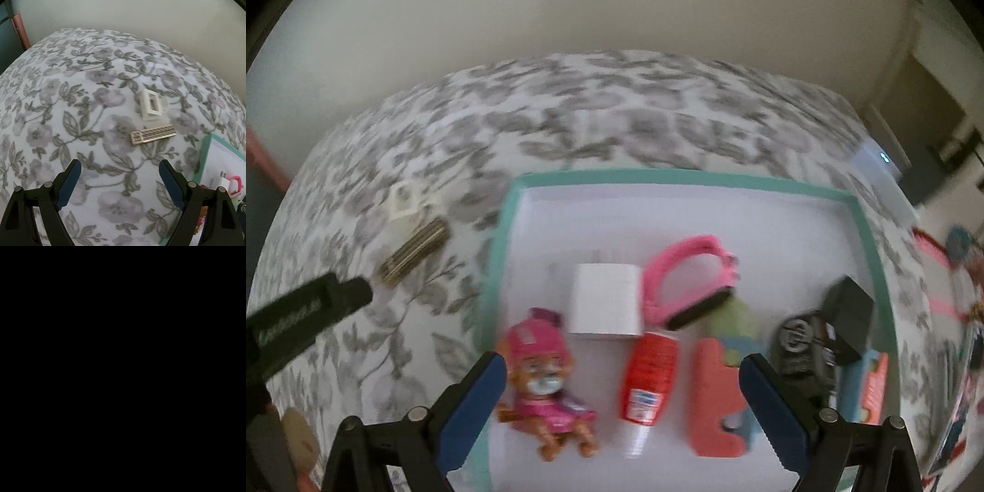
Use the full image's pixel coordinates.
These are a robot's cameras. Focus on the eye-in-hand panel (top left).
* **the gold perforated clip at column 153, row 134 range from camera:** 18.4 cm
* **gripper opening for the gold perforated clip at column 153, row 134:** 2.1 cm
